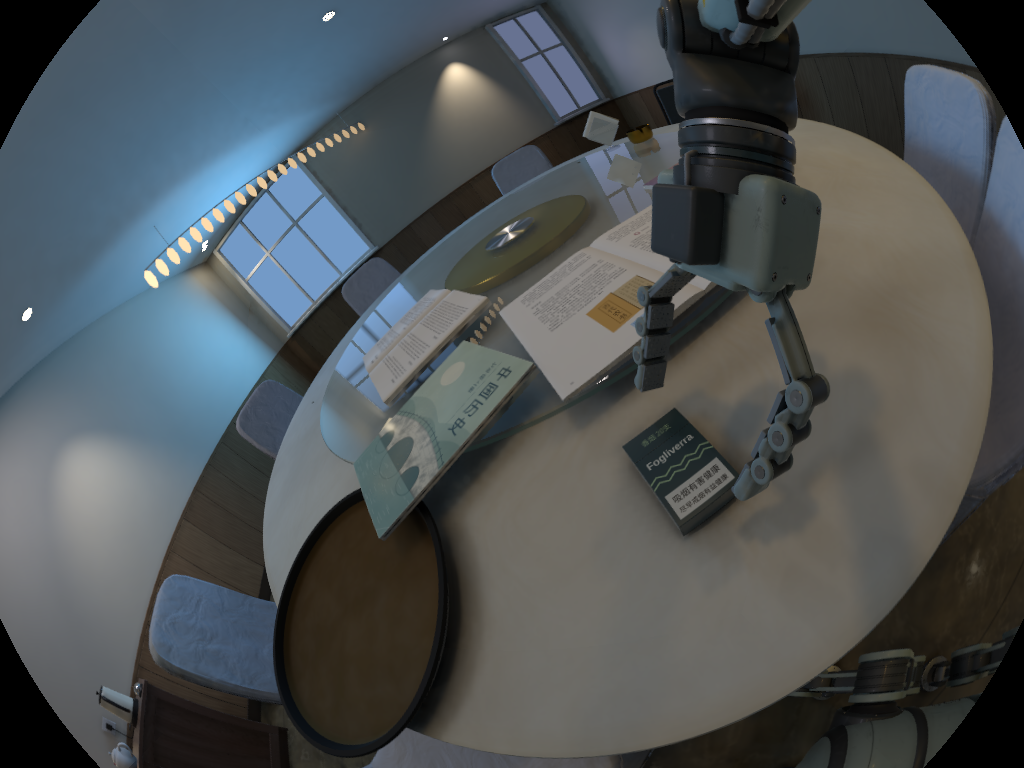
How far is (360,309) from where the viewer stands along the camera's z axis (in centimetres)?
205.0

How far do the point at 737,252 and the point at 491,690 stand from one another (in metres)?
0.33

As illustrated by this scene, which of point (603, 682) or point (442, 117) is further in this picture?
point (442, 117)

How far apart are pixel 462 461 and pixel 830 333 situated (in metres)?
0.43

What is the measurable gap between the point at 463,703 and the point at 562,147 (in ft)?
15.49

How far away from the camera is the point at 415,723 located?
0.621ft

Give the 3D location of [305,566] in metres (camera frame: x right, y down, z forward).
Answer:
(-0.339, 0.300, 0.429)

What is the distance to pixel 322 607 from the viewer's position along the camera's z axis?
35.2cm

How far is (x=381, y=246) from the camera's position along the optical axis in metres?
3.70

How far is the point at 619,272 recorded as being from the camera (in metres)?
0.40

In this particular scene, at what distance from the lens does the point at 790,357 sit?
117 mm

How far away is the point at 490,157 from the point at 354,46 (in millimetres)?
2154

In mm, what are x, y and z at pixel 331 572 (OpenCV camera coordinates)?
(-264, 276, 394)

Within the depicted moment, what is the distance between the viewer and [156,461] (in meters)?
1.50

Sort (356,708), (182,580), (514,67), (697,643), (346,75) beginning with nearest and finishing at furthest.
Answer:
(697,643) < (356,708) < (182,580) < (346,75) < (514,67)

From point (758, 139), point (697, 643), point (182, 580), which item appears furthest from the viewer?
point (182, 580)

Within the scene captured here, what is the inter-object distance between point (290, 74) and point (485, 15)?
7.966ft

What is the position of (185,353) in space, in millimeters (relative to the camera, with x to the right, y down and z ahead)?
(-3216, -300, 2231)

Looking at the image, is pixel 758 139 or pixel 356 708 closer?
pixel 758 139

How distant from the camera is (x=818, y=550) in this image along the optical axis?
138 millimetres

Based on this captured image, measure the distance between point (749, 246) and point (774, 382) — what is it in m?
0.19

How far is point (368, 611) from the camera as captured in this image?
12.23 inches

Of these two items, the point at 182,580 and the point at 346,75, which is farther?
the point at 346,75
